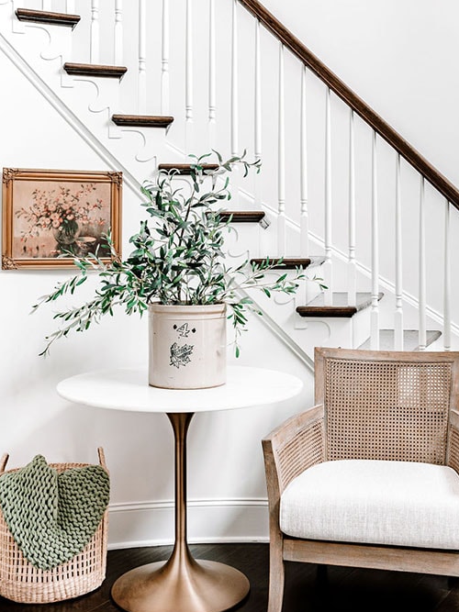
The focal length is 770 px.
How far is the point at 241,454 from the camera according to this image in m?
3.14

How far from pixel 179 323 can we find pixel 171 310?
0.05 m

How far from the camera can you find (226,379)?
2615 millimetres

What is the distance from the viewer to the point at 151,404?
228 cm

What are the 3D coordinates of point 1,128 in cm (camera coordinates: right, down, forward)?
(-82, -64, 284)

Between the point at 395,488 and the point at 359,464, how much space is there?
0.33m

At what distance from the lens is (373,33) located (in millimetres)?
3907

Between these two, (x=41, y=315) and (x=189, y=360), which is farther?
(x=41, y=315)

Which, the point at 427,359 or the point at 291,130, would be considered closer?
the point at 427,359

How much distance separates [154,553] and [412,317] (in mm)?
1694

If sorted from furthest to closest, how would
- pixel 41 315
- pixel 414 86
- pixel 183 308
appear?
1. pixel 414 86
2. pixel 41 315
3. pixel 183 308

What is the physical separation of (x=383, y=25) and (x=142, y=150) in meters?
1.64

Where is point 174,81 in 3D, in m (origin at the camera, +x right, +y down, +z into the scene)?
(-0.28, -1.16, 4.00)

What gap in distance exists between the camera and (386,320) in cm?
377

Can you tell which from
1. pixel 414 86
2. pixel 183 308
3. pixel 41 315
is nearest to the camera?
pixel 183 308

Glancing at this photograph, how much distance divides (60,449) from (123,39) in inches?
82.5

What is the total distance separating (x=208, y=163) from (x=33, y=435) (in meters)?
1.29

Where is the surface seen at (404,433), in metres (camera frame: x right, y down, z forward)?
(0.62, 0.46, 2.74)

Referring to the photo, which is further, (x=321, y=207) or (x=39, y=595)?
(x=321, y=207)

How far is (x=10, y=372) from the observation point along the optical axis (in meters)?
2.90

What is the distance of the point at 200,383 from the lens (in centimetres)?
249

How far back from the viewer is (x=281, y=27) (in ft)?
10.2

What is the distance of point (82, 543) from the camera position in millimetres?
2642
